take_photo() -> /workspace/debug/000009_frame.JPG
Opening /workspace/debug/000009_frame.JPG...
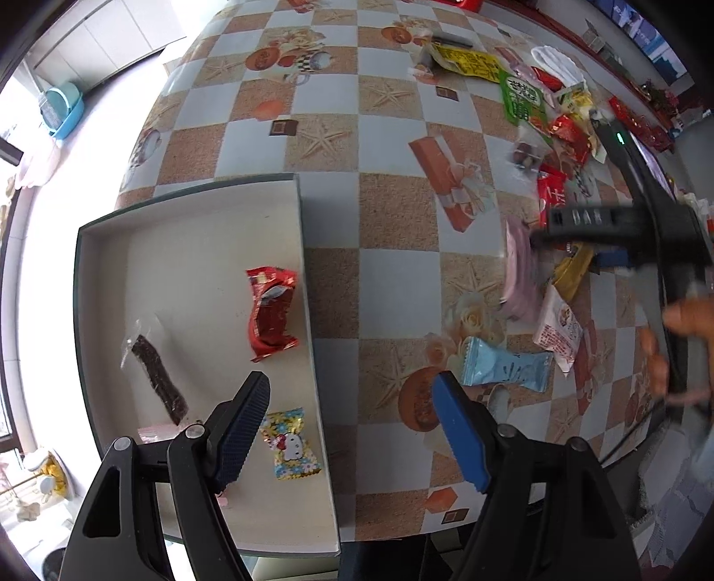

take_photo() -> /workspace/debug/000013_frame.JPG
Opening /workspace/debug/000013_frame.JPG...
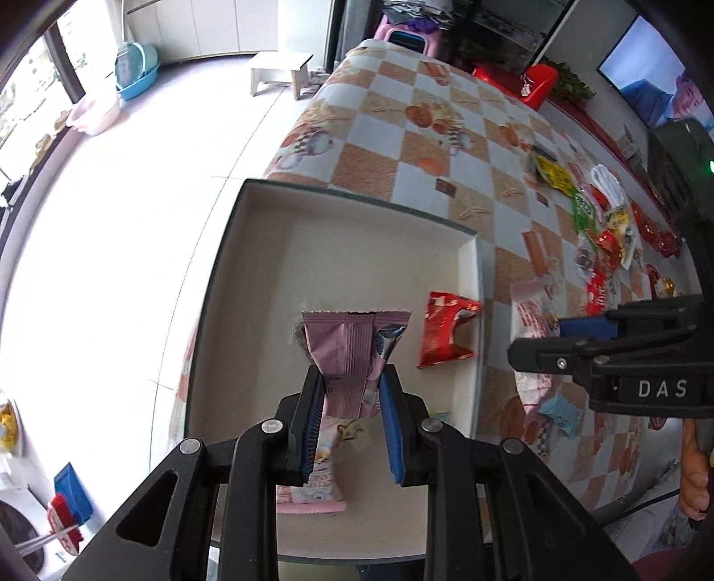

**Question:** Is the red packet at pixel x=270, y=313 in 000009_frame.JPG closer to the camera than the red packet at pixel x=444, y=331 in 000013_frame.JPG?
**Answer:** Yep

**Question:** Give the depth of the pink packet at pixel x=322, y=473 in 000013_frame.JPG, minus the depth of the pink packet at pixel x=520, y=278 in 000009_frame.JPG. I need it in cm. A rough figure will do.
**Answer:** -4 cm

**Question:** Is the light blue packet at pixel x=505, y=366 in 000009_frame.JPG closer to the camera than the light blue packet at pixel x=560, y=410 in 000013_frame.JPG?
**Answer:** Yep

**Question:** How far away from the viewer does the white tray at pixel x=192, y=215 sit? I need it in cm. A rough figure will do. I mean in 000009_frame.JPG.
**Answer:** 19 cm

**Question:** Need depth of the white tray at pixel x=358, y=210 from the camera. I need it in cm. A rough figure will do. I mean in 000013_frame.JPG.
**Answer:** 22 cm

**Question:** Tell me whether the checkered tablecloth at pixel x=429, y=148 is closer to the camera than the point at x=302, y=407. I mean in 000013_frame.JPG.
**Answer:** Nope

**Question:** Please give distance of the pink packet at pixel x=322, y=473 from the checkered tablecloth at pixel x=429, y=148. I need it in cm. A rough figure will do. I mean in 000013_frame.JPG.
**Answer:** 35 cm

